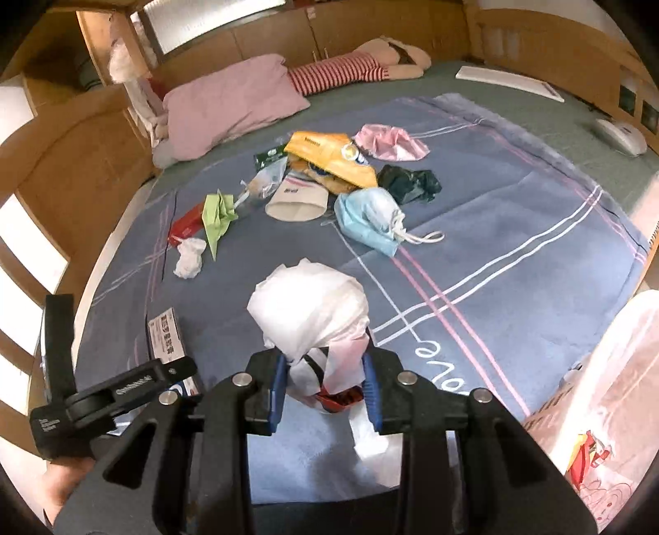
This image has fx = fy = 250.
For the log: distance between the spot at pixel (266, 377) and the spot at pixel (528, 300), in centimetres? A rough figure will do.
approx 24 cm
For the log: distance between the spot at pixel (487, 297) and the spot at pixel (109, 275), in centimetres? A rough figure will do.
approx 68 cm
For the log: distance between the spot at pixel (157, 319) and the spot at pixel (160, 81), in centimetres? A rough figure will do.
approx 135 cm
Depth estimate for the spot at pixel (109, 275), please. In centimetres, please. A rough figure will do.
Roughly 42 cm from the viewpoint.
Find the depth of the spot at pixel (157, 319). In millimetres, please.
Its depth is about 256 mm.
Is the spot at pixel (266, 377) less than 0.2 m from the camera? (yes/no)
yes
